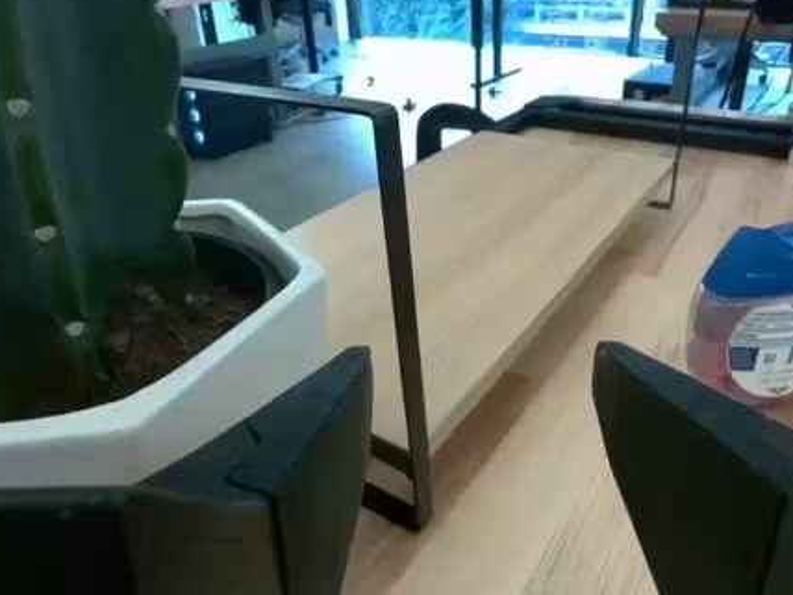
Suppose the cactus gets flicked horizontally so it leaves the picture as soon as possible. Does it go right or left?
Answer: left
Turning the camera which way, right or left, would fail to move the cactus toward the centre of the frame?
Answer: right
